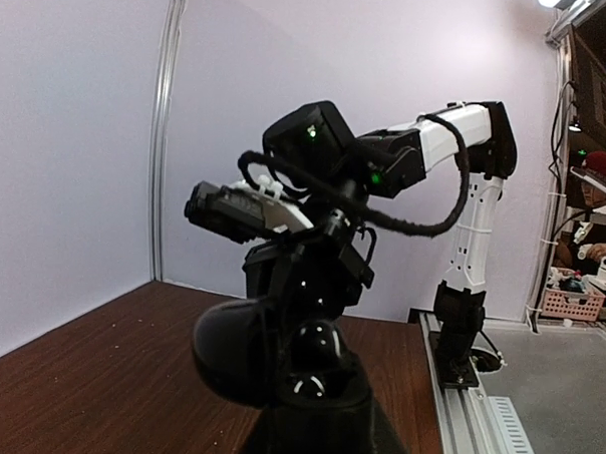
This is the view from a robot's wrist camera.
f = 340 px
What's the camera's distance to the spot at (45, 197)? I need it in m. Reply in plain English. The z-distance from the camera to the spot at (45, 197) is 0.536 m.
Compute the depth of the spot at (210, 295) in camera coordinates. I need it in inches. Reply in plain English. Relative to the camera, the spot at (210, 295) sits at a depth of 31.9 in.
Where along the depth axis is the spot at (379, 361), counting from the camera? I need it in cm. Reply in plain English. Measured from the camera, the spot at (379, 361) is 55.7 cm away.
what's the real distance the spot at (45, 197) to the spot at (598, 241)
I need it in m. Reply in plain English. The distance of the spot at (45, 197) from the spot at (598, 241) is about 1.692 m.
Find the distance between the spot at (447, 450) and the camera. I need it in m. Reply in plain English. In camera coordinates, the spot at (447, 450) has a depth of 0.331 m.
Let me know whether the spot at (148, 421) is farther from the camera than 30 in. no
